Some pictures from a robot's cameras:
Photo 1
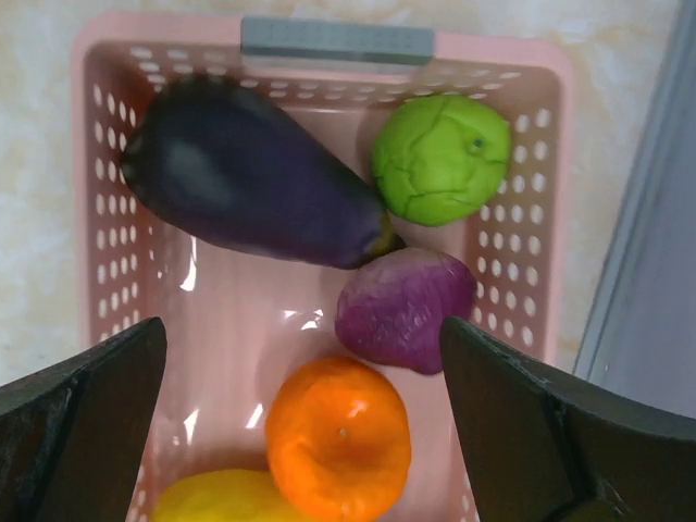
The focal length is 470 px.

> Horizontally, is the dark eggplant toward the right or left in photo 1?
left
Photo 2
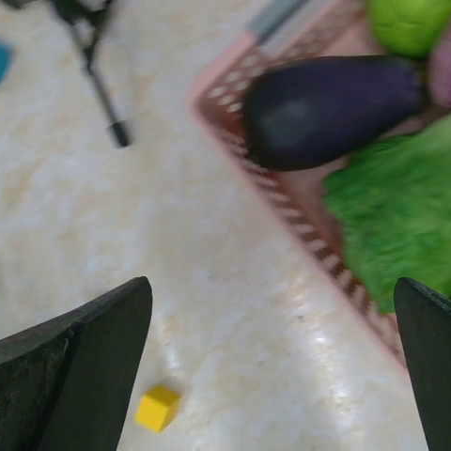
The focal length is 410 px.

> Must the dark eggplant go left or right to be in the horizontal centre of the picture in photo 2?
left
